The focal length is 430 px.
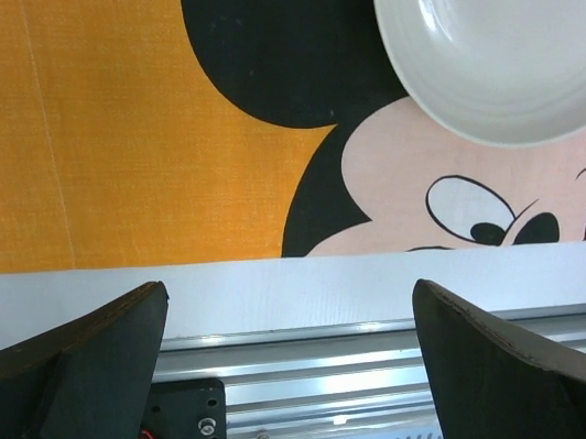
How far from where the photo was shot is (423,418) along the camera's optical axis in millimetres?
379

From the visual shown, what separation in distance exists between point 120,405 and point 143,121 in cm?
15.9

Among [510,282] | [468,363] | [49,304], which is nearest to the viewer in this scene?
[468,363]

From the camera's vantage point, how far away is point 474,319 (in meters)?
0.10

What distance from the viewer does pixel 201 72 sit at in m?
0.22

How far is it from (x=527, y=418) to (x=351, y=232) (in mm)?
208

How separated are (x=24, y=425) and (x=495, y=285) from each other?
33.0 cm

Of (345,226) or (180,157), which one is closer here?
(180,157)

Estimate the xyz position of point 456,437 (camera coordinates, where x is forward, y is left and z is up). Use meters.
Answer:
(0.109, -0.042, -0.056)

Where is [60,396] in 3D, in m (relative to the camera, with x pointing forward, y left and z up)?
(0.079, 0.044, -0.034)

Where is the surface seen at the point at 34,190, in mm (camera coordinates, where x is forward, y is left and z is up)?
(229, 140, 15)

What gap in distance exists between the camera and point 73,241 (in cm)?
24.5

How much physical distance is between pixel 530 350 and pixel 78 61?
0.22 metres

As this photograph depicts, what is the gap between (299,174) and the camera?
10.14 inches

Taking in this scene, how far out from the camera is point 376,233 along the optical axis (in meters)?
0.29

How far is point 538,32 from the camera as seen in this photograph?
24.7 cm

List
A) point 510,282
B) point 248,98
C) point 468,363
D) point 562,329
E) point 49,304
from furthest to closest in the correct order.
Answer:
point 562,329, point 510,282, point 49,304, point 248,98, point 468,363

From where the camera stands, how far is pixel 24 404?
0.07 meters

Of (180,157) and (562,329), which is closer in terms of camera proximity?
(180,157)

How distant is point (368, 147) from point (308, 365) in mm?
173

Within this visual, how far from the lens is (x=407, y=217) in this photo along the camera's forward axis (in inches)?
11.26

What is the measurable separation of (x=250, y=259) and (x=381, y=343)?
5.31 inches

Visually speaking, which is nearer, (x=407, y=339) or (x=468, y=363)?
(x=468, y=363)
